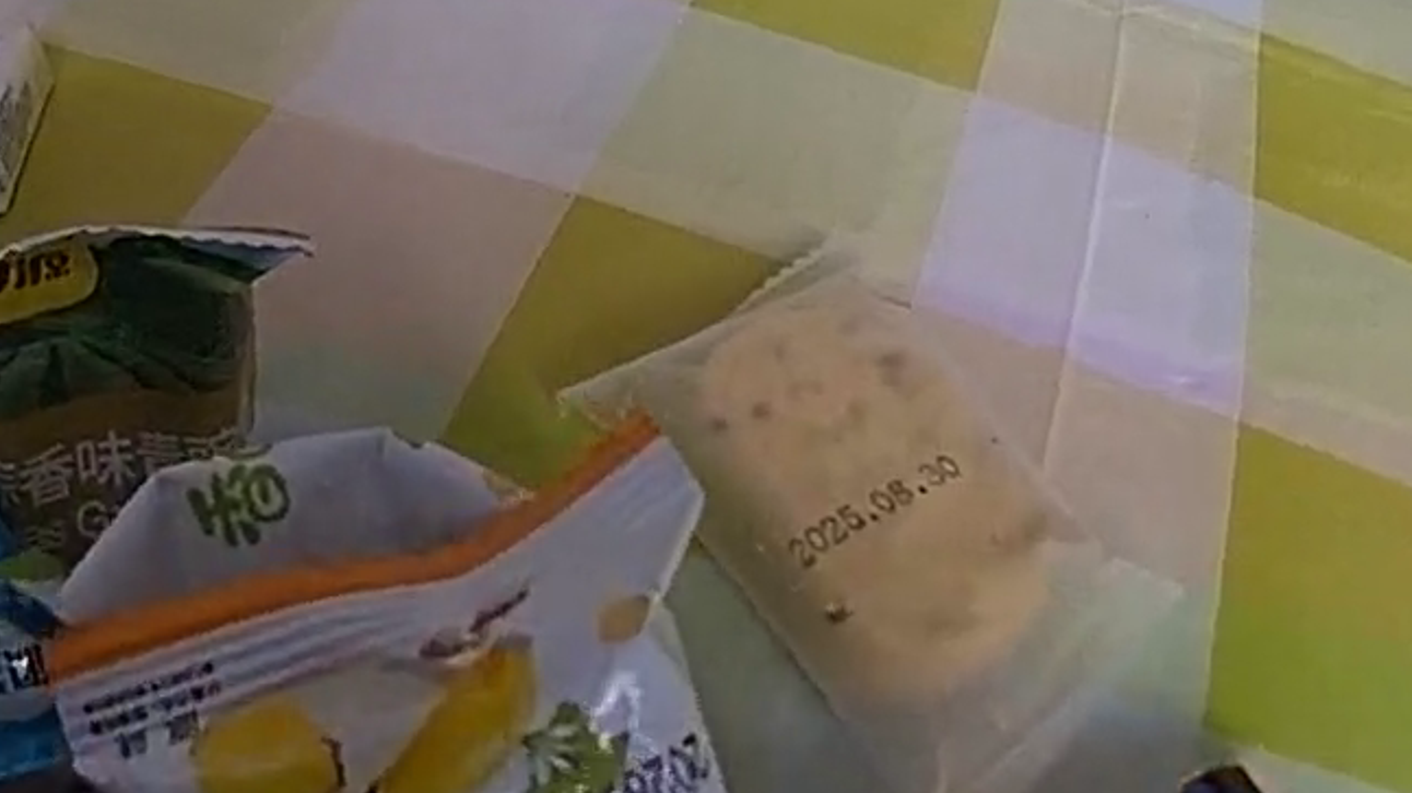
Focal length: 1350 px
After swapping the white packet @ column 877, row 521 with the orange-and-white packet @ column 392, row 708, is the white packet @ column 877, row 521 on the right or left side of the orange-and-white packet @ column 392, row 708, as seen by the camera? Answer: left
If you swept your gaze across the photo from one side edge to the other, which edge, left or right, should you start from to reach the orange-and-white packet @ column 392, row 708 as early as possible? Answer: left
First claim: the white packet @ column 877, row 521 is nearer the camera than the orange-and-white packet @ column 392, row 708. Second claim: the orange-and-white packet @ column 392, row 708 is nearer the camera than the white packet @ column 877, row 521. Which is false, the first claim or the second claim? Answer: the first claim
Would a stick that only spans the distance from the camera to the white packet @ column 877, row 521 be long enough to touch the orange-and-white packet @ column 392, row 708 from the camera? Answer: yes
